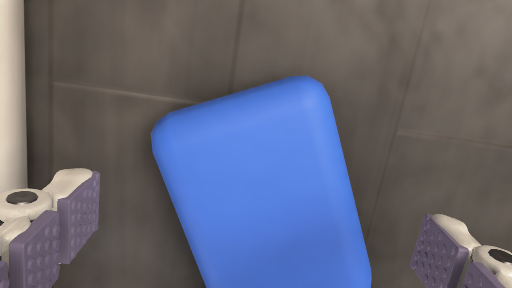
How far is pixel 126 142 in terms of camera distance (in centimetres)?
21.4

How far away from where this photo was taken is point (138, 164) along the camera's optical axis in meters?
0.22

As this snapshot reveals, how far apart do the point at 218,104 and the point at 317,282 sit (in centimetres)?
10.4

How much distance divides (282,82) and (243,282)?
103 millimetres

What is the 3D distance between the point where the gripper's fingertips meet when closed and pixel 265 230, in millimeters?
53

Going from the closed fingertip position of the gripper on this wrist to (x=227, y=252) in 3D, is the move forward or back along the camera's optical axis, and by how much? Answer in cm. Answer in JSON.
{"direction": "forward", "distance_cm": 5.4}

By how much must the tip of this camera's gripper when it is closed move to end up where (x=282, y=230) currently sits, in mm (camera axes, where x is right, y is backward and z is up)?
(11, -51, -15)

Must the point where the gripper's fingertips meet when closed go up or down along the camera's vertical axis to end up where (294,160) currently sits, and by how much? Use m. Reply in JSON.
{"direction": "up", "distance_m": 0.020}

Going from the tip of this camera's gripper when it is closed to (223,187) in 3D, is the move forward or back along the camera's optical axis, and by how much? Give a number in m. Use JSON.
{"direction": "forward", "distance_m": 0.043}

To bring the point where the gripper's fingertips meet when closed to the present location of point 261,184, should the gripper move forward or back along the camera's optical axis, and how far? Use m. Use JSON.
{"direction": "forward", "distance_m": 0.043}

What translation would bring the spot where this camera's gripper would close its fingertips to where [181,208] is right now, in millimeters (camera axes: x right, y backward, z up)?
(-38, -49, -4)

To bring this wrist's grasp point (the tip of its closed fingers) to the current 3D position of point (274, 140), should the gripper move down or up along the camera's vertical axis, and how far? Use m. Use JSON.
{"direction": "up", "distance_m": 0.029}

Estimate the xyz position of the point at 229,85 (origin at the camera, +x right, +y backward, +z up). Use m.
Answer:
(-0.014, -0.206, 0.030)

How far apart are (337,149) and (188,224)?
8.1 centimetres

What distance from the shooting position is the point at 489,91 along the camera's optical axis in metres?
0.21

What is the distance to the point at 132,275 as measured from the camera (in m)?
0.24

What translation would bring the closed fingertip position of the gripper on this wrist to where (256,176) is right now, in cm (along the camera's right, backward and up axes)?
(-0.2, -4.2, 1.2)

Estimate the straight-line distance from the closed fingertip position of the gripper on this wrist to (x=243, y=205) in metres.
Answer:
0.05

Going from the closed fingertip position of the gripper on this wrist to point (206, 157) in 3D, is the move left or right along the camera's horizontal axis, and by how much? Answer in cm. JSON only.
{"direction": "left", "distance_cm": 2.5}

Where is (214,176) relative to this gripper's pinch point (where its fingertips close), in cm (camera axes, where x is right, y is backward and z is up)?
(-2.2, -4.1, 1.2)
